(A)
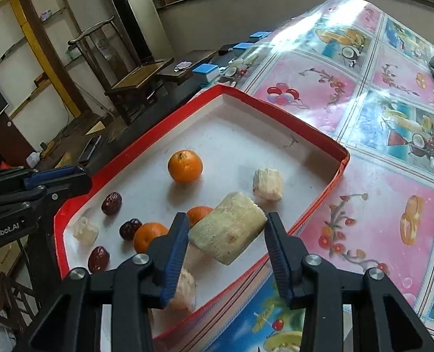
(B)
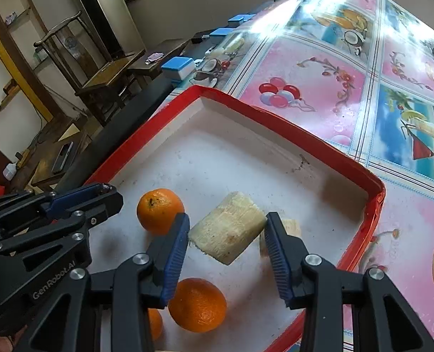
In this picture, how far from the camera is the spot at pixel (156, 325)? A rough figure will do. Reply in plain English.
The spot at pixel (156, 325) sits about 114 mm away.
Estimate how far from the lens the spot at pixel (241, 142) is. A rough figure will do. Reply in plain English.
Its depth is about 197 mm.
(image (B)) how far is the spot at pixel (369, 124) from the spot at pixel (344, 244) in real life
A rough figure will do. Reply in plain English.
Around 128 mm, point to point.
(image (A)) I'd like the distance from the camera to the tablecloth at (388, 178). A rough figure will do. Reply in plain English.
I'd say 170 mm.
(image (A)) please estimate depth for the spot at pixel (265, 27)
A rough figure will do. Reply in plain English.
Depth: 1163 mm.
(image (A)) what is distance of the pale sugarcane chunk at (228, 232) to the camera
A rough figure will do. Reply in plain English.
I'd estimate 105 mm.
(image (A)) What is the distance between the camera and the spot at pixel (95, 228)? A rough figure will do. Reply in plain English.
Somewhere near 225 mm.
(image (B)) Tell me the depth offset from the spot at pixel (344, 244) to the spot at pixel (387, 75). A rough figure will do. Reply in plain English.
70 mm behind.
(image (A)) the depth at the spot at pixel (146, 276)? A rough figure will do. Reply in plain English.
74 mm, roughly.
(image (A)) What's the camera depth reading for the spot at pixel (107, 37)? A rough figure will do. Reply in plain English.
The spot at pixel (107, 37) sits about 1257 mm away.
